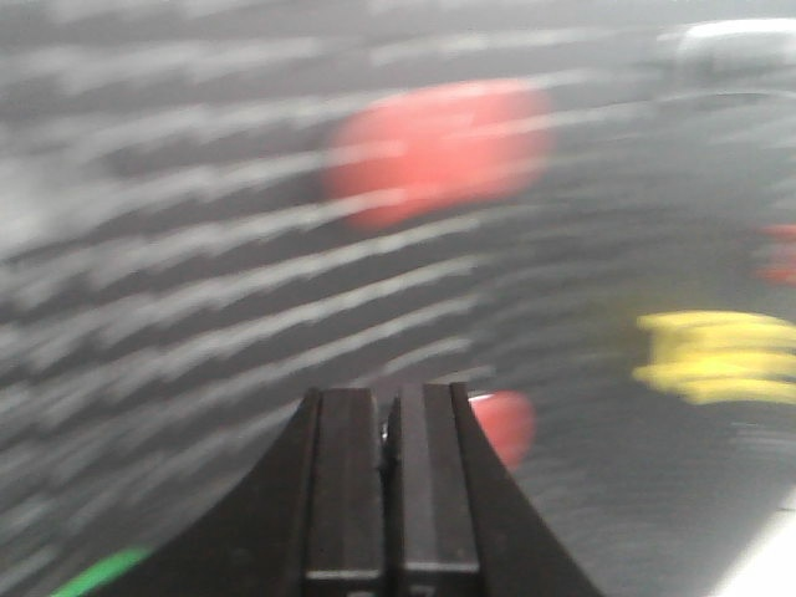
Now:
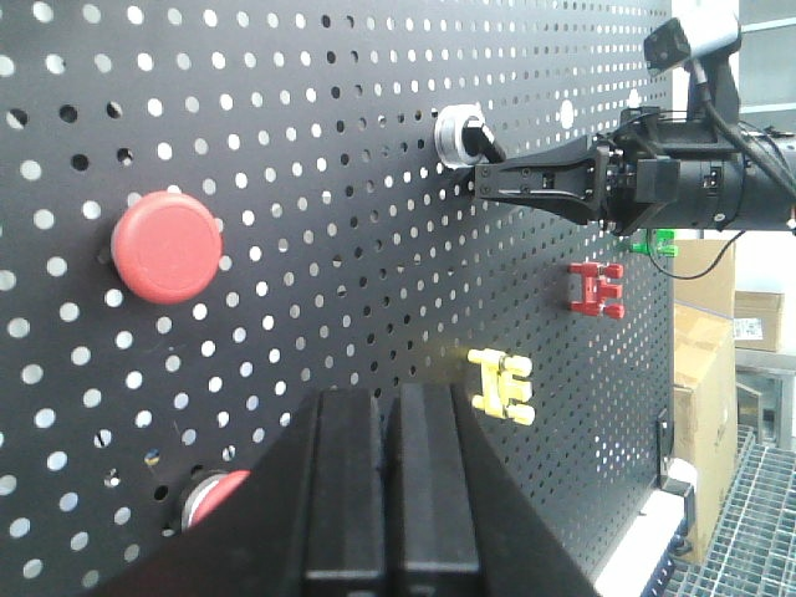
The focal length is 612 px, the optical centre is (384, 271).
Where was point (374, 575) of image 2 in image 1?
on the gripper
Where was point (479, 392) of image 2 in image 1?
[645, 364]
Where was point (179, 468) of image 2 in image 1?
hidden
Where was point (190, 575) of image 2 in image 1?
on the gripper
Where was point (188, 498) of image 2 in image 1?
hidden
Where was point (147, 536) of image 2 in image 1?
hidden
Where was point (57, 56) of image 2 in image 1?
out of view
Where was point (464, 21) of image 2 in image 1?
out of view
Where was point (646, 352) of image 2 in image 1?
out of view
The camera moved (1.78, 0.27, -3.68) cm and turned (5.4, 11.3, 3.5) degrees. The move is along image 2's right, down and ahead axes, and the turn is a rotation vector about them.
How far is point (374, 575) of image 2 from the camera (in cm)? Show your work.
Same point in image 1: it moves with the camera, so can't triangulate
Depth by eye ~ 6.7 cm
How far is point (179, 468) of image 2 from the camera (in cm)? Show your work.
Same point in image 1: hidden, so can't triangulate
Depth by eye ~ 24.4 cm
